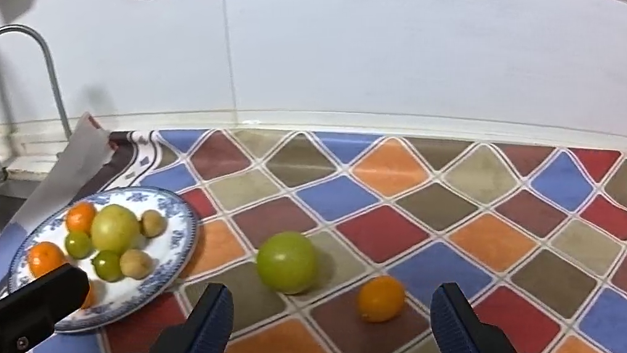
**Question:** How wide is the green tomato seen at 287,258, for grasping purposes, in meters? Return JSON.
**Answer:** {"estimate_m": 0.048}

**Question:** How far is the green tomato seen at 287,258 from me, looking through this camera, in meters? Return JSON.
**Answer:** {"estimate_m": 0.279}

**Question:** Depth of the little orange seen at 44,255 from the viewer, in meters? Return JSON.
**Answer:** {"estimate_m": 0.277}

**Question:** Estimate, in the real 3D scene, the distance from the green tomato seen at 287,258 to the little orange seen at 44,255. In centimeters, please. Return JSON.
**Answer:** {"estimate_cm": 23.7}

